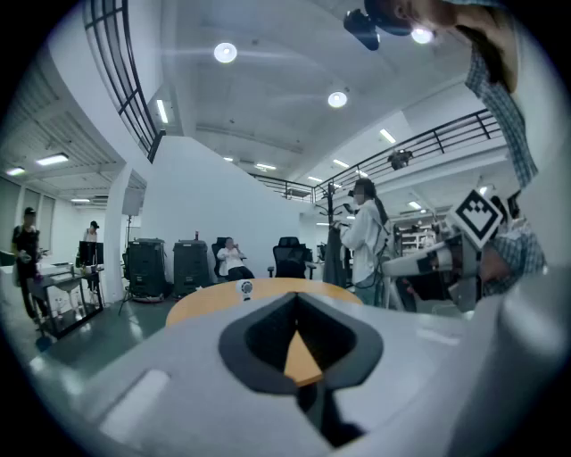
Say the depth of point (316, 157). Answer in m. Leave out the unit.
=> 5.09
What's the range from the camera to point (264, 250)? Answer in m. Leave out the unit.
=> 3.06
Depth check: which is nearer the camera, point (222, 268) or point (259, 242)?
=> point (222, 268)
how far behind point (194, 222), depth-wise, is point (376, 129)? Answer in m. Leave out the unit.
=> 1.33
